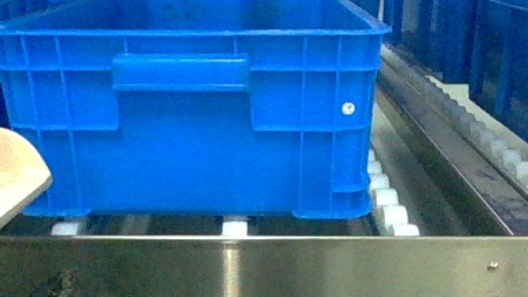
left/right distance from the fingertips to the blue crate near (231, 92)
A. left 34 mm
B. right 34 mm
A
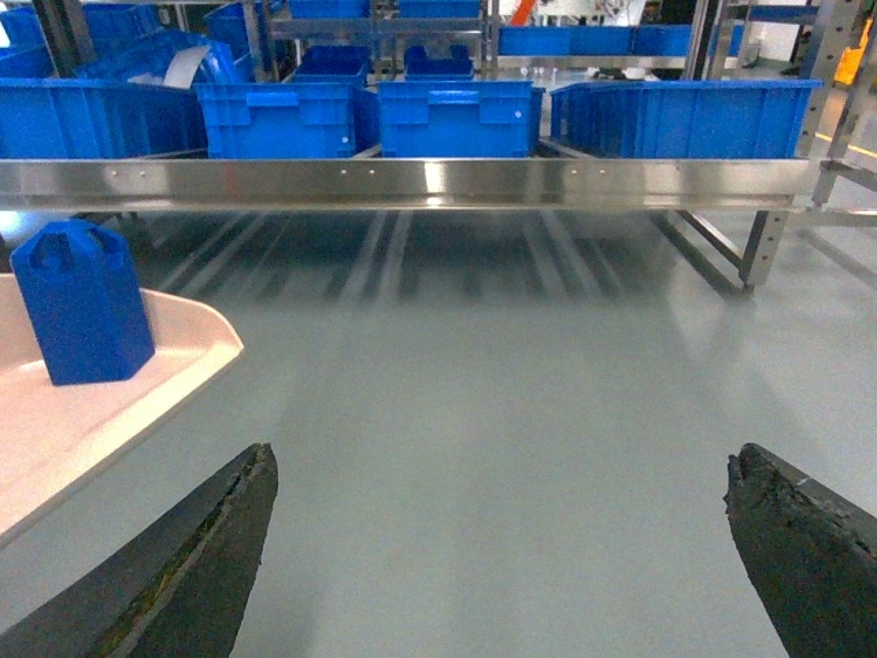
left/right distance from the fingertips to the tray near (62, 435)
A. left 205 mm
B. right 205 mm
A
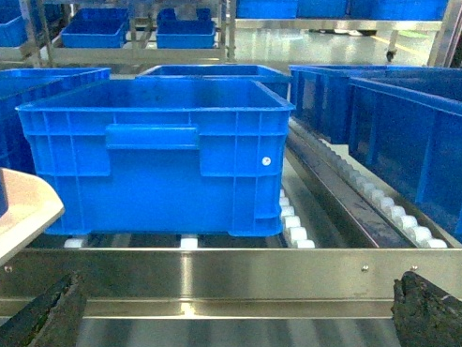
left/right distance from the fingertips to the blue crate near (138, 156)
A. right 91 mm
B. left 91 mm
B
